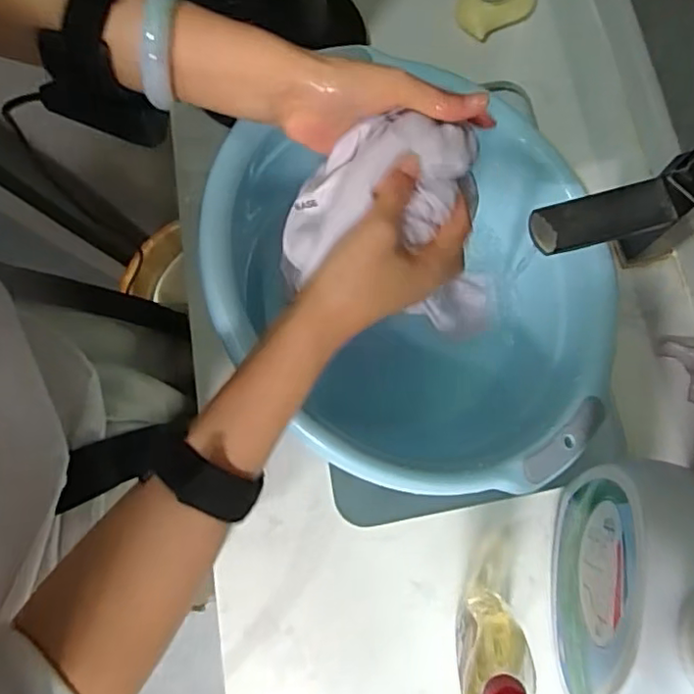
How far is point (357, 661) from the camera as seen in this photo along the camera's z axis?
535 mm

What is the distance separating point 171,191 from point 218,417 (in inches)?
35.46

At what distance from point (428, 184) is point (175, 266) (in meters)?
1.009

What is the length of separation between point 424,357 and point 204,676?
1.062m

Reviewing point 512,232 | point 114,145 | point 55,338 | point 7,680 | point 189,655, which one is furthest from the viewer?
point 189,655

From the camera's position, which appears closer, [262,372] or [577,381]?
[262,372]

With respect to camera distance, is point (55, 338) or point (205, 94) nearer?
point (205, 94)

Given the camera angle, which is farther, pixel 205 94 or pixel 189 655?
pixel 189 655

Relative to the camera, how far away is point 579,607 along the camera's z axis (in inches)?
16.24

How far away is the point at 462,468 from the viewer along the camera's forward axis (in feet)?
1.452

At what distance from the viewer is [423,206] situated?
1.155 ft

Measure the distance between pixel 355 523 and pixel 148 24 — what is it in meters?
0.423

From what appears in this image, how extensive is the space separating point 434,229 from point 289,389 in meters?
0.134

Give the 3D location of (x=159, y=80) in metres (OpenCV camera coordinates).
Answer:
(-0.107, -0.153, 0.333)

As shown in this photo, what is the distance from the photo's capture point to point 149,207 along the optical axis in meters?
1.168

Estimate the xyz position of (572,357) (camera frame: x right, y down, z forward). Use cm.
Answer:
(21.4, 0.9, 53.3)

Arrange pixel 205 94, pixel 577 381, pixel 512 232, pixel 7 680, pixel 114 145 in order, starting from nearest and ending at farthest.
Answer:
pixel 7 680 → pixel 205 94 → pixel 577 381 → pixel 512 232 → pixel 114 145

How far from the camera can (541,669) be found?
0.484 metres

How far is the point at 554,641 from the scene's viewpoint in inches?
19.11

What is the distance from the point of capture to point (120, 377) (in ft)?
1.525

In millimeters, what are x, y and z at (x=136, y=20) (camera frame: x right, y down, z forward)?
(-113, -177, 311)

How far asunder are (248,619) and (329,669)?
8.3 cm

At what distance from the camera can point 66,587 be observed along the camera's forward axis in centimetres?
30.8
